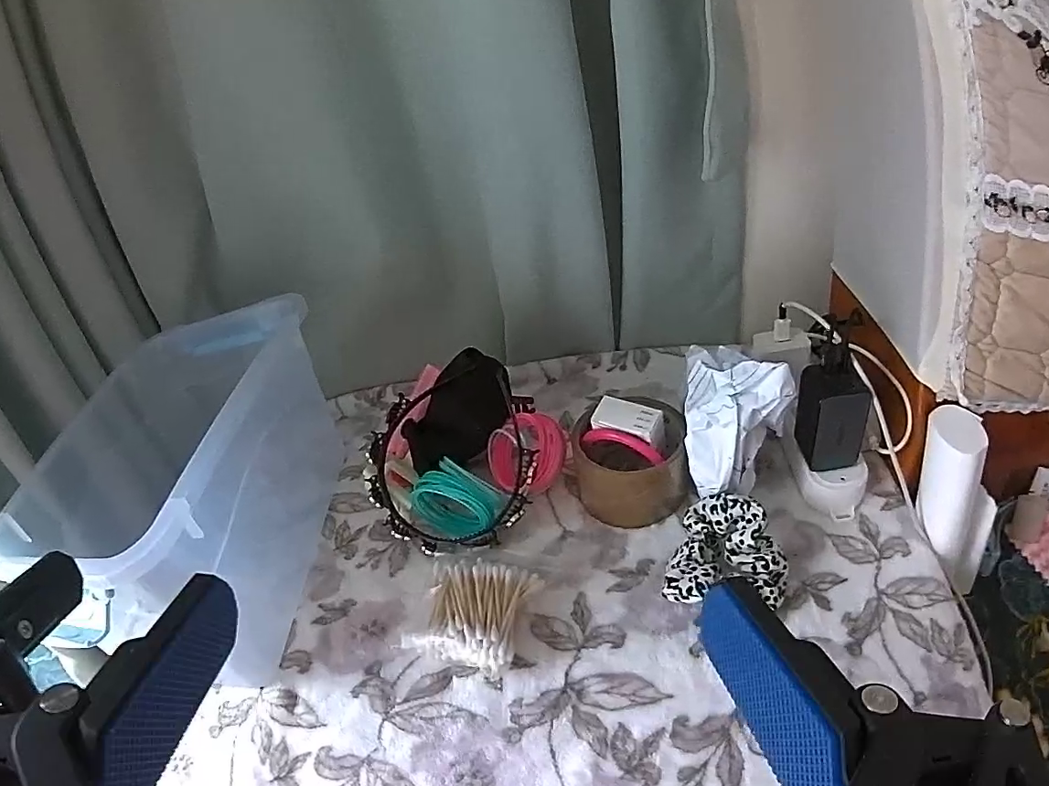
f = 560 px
### Would it be wrong to deny that the black pouch is to the left of the leopard scrunchie, from the camera's perspective?
yes

### A vertical line sweeps across the photo from right to left. Which does it reach last, the black beaded headband or the leopard scrunchie?
the black beaded headband

